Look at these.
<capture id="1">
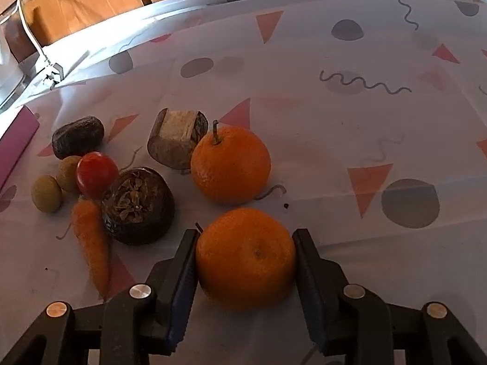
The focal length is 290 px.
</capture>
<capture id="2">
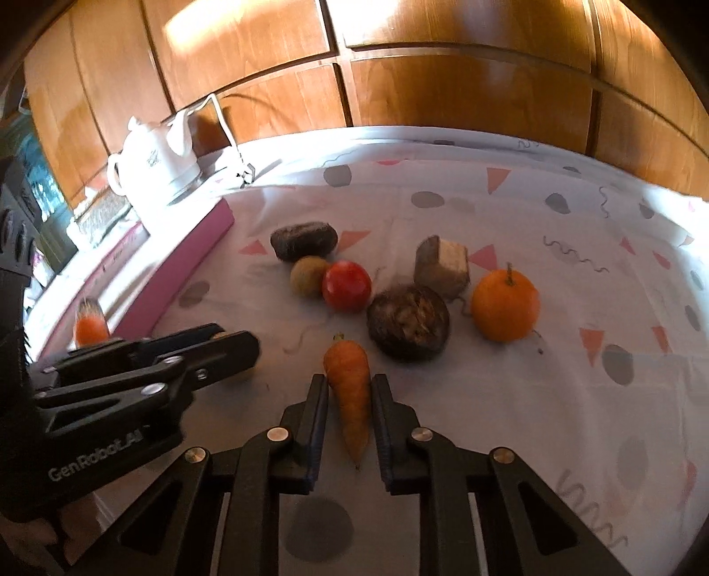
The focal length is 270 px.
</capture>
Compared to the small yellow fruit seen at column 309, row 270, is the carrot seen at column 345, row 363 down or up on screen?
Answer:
Down.
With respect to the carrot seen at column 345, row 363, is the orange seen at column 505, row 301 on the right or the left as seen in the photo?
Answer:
Right.
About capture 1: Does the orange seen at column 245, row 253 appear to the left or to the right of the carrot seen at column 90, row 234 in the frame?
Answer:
Right.
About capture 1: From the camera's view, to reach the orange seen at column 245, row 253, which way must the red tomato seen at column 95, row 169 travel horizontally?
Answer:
Right.
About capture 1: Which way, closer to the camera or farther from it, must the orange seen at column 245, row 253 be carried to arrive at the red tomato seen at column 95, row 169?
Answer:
Farther.
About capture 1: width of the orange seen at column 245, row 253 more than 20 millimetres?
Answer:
Yes.
